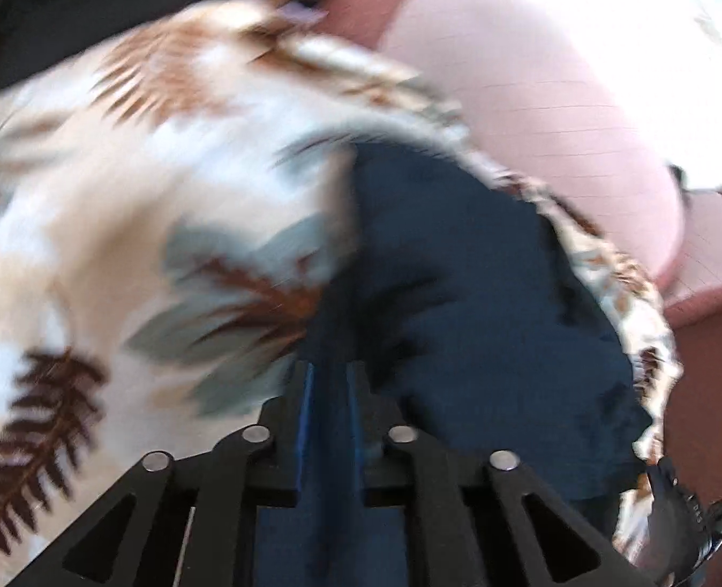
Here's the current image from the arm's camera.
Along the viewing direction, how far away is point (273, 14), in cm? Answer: 24.0
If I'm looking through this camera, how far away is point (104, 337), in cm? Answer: 13.0
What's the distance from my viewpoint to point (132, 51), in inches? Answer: 7.2
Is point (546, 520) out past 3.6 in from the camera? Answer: no
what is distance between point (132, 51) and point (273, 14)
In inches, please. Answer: 5.8
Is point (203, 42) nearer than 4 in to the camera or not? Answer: no
